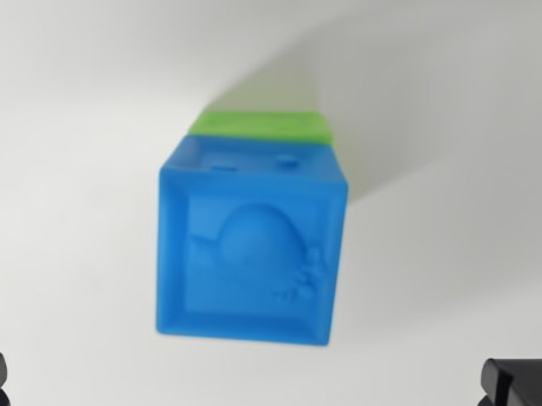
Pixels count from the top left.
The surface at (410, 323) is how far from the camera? 29.7 centimetres or so.
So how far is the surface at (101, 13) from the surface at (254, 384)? Straight line: 19.2 centimetres.
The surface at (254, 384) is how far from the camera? Looks like 30.6 centimetres.
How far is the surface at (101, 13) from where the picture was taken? 25.4 centimetres, roughly.
